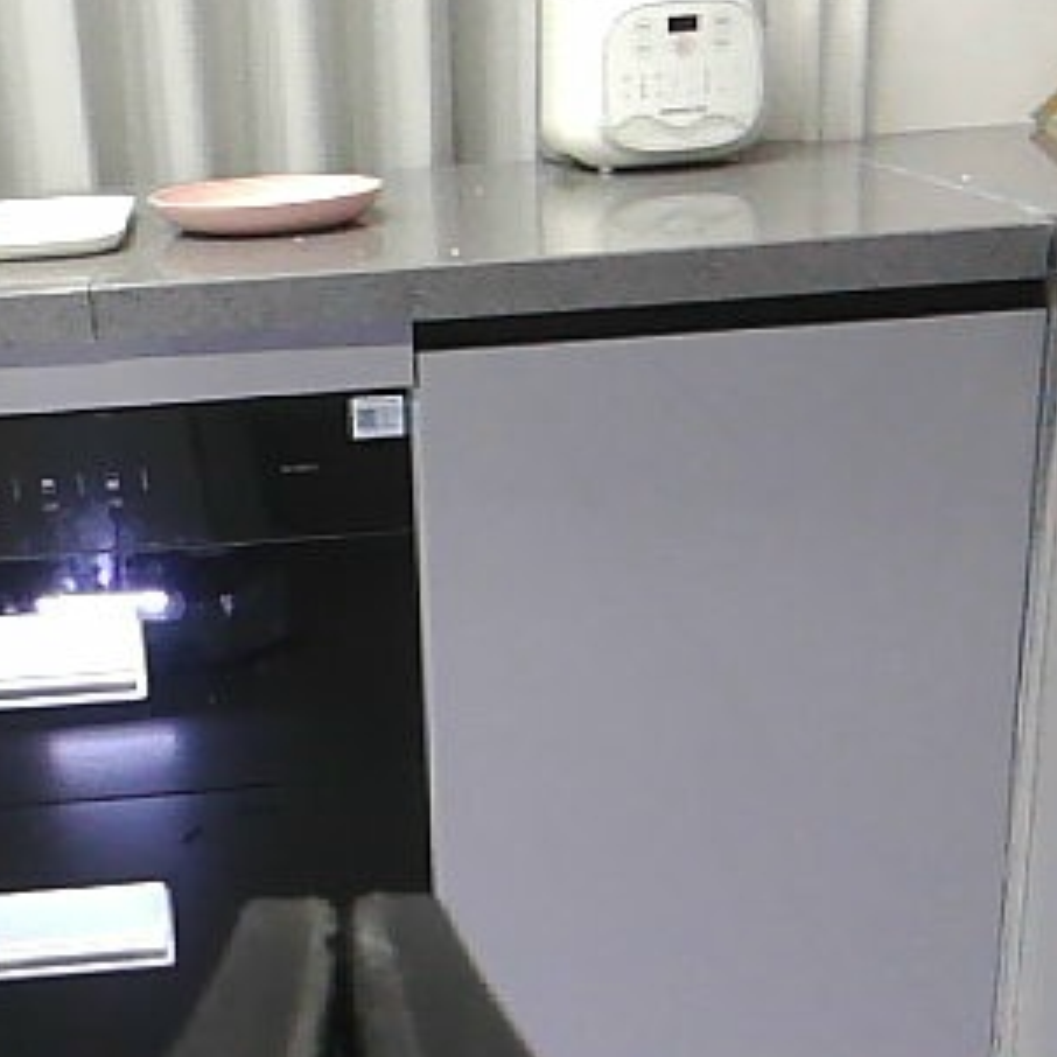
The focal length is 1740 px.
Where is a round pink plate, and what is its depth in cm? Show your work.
Position in the image: (302, 208)
Endpoints: (152, 204), (369, 204)
Span in the image = 369 - 152 = 217 px
Real span: about 17.7 cm
Distance = focal length * real span / span in the image = 1740 * 17.7 / 217 = 141.9 cm
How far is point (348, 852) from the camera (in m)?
1.385
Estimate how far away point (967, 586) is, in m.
1.314
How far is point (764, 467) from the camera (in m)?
1.274
